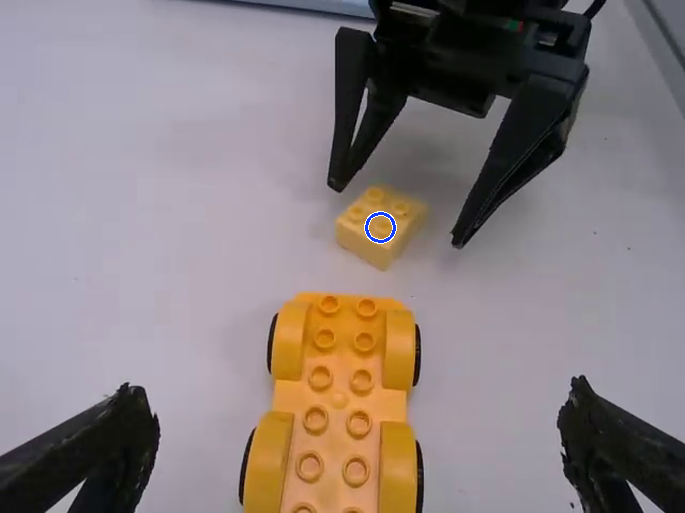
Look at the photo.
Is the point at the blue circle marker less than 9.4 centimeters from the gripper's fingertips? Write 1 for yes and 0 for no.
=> 0
